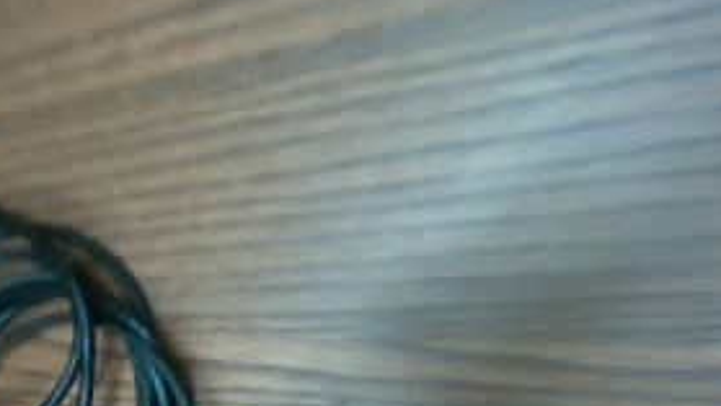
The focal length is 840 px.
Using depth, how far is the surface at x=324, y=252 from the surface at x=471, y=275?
I get 48 mm.

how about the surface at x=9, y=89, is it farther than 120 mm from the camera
yes

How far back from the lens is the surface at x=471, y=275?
It's roughly 268 mm from the lens.

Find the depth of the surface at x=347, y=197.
It's about 276 mm away.

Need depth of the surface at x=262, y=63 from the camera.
It's about 285 mm away.

